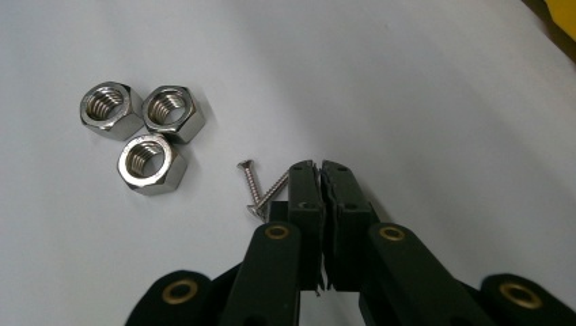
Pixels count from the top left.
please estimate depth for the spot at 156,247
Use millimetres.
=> ~111 millimetres
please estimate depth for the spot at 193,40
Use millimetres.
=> ~143 millimetres
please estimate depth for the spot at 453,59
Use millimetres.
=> ~130 millimetres
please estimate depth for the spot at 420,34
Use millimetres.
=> ~136 millimetres
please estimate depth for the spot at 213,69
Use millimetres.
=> ~136 millimetres
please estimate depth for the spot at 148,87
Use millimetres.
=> ~135 millimetres
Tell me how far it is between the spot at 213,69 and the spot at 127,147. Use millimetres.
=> ~52 millimetres
